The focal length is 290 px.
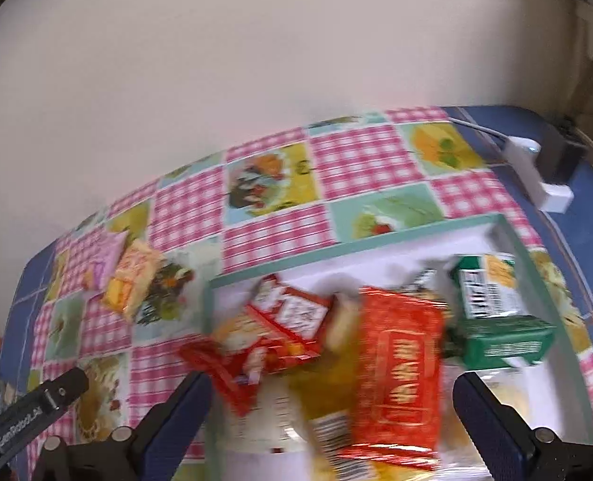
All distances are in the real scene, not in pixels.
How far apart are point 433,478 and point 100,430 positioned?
340 mm

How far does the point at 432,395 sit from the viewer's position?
13.7 centimetres

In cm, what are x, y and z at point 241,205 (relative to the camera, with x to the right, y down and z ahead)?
(-6.9, -4.5, 35.6)

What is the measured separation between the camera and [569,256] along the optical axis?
203 millimetres

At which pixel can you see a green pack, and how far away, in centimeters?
[500, 333], 13.4 centimeters

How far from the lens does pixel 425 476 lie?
0.124 metres

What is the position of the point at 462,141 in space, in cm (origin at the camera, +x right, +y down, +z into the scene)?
(22.4, -14.9, 34.4)

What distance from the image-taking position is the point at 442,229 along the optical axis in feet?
0.779

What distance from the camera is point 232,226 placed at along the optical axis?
1.118 feet

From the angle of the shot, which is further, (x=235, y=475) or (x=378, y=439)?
(x=235, y=475)

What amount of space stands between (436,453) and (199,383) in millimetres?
136

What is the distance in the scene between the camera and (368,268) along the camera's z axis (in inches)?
10.04

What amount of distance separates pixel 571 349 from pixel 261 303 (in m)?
0.258

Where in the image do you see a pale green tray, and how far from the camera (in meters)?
(503, 225), 0.224 meters

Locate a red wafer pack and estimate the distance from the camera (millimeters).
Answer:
[396, 371], 151 millimeters

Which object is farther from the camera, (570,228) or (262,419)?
(570,228)

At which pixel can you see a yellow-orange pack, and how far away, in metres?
[132, 276], 0.292 metres

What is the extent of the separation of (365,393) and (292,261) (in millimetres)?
135

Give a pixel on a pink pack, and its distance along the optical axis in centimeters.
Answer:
(106,253), 34.6 centimeters

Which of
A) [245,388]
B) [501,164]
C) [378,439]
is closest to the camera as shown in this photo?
[378,439]

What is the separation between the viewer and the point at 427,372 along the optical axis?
14.7cm

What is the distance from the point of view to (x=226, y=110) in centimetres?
39.2
